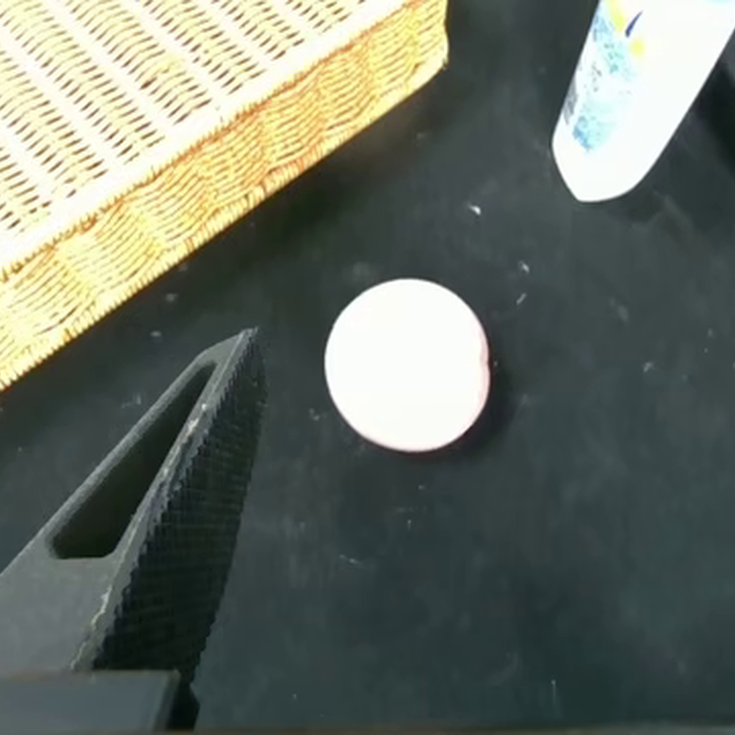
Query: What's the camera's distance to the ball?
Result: 0.256 m.
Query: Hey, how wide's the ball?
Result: 0.066 m.
